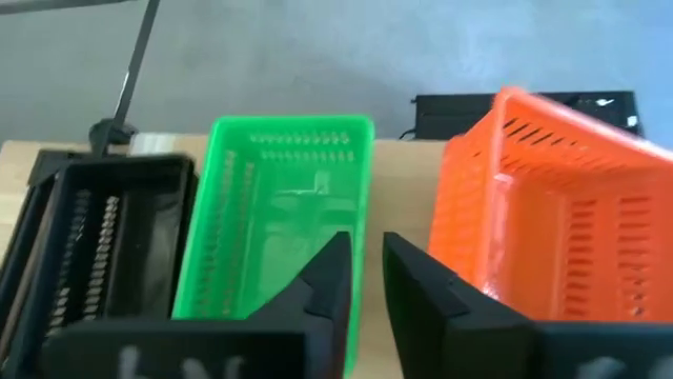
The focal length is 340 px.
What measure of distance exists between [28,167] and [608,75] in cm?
172.0

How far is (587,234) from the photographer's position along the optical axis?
0.700 ft

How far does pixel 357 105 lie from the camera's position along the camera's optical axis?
1.412 meters

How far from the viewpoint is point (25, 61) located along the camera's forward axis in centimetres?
179.9

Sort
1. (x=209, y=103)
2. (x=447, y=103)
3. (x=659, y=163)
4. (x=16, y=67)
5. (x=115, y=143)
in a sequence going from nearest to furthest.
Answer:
(x=659, y=163)
(x=115, y=143)
(x=447, y=103)
(x=209, y=103)
(x=16, y=67)

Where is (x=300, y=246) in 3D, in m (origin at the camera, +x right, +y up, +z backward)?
(-0.027, -0.045, -0.260)

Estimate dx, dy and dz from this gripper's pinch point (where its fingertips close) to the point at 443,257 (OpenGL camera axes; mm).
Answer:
(46, -18, -69)

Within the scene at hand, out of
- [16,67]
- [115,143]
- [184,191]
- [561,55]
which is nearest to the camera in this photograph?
[184,191]

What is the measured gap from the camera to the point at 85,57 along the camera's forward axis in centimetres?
171.8

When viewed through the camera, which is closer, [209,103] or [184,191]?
[184,191]

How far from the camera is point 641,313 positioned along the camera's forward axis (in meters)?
0.173

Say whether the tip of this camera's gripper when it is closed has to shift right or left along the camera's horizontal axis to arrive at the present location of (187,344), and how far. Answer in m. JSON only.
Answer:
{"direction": "left", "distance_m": 0.025}

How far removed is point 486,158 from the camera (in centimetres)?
16.5

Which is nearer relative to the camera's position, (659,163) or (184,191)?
(659,163)

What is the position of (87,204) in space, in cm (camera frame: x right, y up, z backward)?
(-20.9, -1.4, -28.2)

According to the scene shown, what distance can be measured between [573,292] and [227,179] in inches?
9.52

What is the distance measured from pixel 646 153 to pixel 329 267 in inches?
7.49

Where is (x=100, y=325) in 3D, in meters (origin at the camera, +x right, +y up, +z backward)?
(-0.024, -0.014, -0.033)

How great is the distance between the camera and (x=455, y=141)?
194mm

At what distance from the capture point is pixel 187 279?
0.215 m

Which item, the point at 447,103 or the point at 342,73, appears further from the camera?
the point at 342,73

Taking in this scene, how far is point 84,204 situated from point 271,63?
1388 millimetres

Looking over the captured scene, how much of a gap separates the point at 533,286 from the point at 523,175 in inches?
2.88

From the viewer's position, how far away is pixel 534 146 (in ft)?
0.642

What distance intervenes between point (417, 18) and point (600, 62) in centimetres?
72.6

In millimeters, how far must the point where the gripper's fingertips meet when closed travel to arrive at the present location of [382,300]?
149

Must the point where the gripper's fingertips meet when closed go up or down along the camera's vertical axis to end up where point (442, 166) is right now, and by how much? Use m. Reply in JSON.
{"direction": "up", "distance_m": 0.031}
